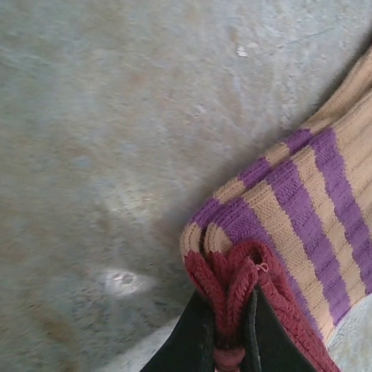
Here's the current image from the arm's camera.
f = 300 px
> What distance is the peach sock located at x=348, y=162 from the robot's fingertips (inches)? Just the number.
3
